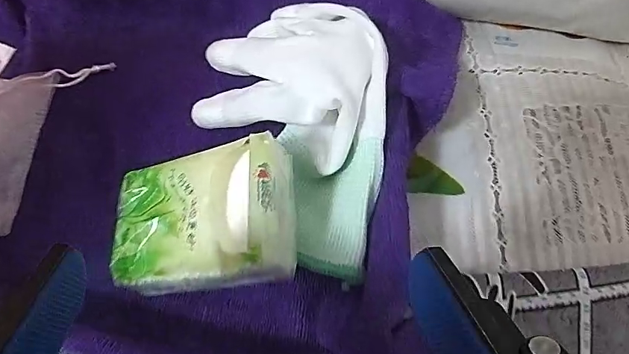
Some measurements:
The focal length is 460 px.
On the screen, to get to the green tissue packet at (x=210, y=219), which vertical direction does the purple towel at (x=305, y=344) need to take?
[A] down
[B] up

[B] up

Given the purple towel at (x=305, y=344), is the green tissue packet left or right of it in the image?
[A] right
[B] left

[B] left

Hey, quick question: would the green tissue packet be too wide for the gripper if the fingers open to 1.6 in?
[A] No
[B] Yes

[B] Yes

